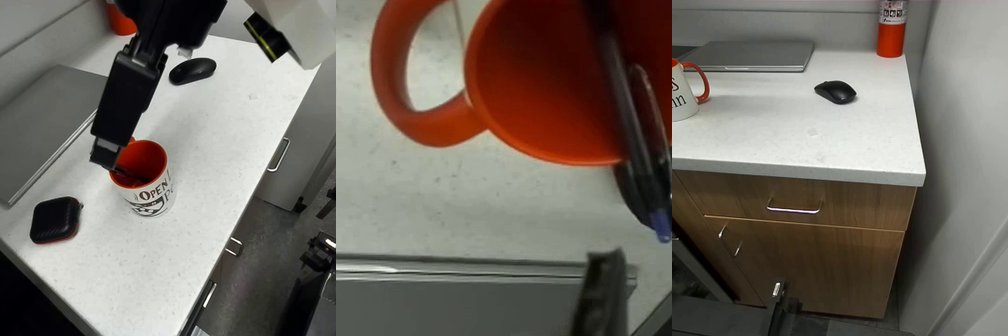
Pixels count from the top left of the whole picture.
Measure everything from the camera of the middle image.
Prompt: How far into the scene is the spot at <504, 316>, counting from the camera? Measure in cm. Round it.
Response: The camera is 45cm from the spot at <504, 316>.

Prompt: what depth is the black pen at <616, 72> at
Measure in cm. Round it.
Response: It's roughly 22cm from the lens.

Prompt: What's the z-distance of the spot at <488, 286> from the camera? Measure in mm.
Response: It's 423mm away.

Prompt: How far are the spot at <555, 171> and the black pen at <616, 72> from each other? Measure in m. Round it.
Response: About 0.16m apart.

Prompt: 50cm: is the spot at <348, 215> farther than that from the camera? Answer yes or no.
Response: no

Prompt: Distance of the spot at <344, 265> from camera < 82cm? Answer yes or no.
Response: yes

